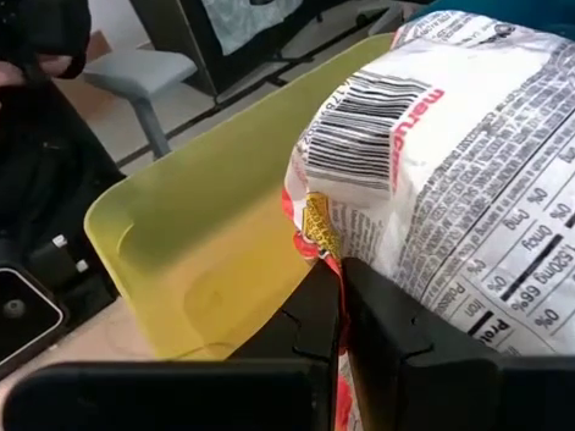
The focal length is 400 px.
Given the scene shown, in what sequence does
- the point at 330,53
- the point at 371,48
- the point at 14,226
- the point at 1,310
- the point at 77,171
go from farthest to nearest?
the point at 330,53
the point at 77,171
the point at 14,226
the point at 371,48
the point at 1,310

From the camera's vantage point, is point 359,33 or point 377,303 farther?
point 359,33

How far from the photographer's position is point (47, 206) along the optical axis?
55.8 cm

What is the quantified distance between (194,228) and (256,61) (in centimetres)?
231.9

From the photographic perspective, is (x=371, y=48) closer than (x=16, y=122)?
Yes

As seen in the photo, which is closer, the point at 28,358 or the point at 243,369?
the point at 243,369

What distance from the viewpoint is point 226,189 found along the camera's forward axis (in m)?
0.212

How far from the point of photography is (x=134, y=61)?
0.629 metres

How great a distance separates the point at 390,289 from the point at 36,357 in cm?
20.2

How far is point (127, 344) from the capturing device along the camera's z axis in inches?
7.90

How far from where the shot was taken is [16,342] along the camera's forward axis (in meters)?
0.198

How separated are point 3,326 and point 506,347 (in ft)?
0.692

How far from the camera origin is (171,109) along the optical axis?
7.446 feet

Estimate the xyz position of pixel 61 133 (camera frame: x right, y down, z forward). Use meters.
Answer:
(-0.343, -0.125, 0.622)

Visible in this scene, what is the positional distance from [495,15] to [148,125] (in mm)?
567

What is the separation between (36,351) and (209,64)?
2.090 meters

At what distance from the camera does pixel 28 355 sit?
20.5cm

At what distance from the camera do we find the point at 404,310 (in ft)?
0.246

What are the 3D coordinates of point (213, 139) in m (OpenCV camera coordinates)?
(-0.035, -0.036, 0.191)

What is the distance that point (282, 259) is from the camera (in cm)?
21.2

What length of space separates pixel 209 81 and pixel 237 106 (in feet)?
0.737

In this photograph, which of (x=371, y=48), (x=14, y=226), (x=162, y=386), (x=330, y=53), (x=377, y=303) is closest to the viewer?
(x=162, y=386)

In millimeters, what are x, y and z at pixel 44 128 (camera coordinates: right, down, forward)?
(-355, -127, 599)
